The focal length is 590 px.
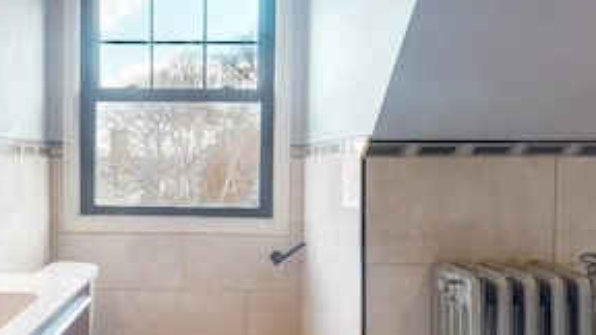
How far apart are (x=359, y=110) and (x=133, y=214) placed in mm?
1225

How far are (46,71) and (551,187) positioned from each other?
6.33 ft

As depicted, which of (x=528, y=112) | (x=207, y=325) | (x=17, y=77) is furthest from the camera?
(x=207, y=325)

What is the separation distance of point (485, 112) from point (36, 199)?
5.42 feet

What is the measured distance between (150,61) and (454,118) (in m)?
1.45

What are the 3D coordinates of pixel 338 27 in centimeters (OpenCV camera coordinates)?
(12, -46, 195)

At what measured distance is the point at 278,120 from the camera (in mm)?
2529

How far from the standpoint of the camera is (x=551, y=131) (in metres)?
1.64

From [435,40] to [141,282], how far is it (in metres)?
1.64

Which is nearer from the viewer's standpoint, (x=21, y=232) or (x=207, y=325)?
(x=21, y=232)

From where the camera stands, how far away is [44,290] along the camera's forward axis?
1473mm

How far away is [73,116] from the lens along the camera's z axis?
2414 mm

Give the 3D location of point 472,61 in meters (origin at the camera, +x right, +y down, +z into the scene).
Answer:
(0.38, -0.24, 1.39)

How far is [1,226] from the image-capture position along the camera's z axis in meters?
1.82

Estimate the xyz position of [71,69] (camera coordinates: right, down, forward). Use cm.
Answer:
(-98, -42, 240)

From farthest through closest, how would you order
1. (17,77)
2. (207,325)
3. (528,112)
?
(207,325) → (17,77) → (528,112)

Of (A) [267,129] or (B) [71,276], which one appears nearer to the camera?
(B) [71,276]

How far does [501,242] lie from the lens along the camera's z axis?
1.68 metres

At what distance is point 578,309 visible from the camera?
1.52 meters

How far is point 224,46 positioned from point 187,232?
830 millimetres

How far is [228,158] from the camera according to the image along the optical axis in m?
2.55

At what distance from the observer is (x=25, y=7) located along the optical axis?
2101mm
